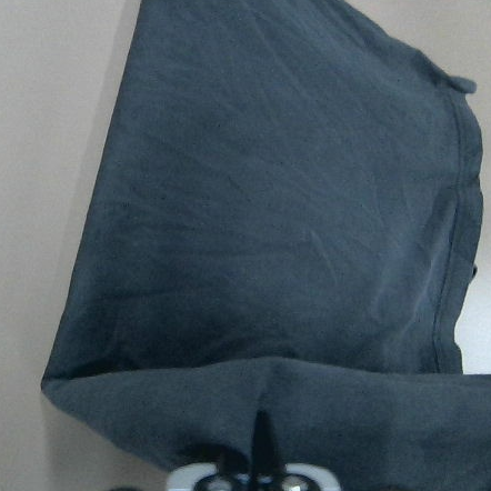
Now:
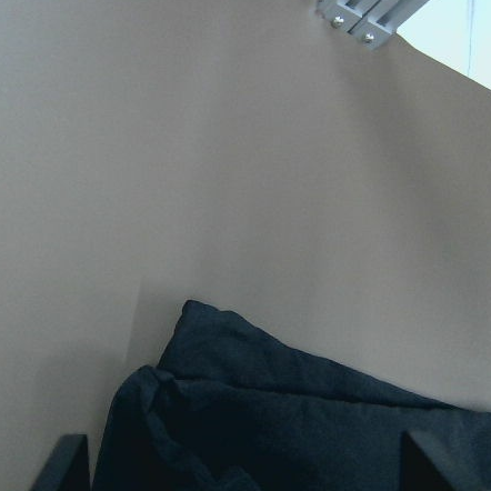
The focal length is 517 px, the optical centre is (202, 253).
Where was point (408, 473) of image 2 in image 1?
on the gripper
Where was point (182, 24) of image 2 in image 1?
out of view
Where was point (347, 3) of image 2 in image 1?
out of view
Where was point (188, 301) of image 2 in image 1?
out of view
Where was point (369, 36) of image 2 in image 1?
out of view
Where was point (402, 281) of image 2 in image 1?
out of view
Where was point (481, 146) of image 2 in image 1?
out of view
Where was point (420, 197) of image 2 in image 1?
out of view
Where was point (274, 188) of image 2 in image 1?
out of view
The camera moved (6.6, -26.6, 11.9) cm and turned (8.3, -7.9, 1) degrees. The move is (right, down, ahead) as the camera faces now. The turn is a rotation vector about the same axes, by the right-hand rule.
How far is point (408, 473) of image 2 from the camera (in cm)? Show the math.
In image 1: it moves with the camera, so can't triangulate
Depth ≈ 13.1 cm
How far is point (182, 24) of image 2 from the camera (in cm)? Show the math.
In image 1: out of view, so can't triangulate
Depth ≈ 38.1 cm
